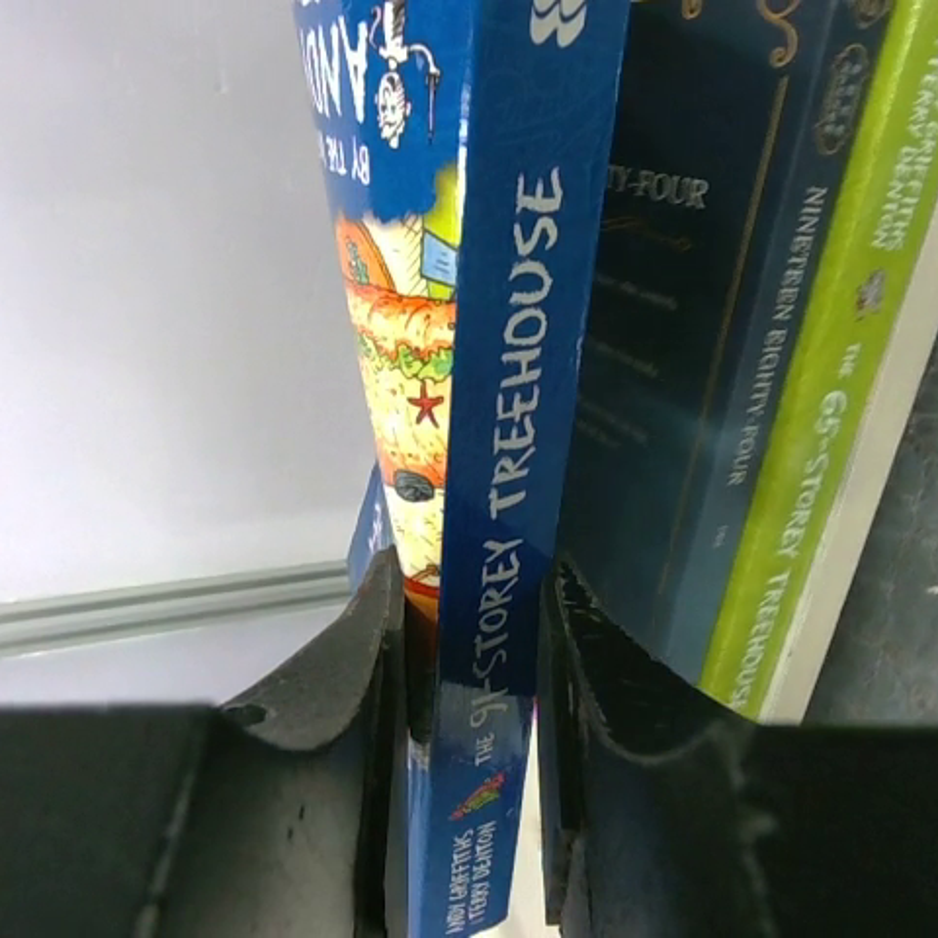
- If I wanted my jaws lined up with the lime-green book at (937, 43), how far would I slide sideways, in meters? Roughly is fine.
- 0.09 m right
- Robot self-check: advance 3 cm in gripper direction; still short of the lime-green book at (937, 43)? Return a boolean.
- true
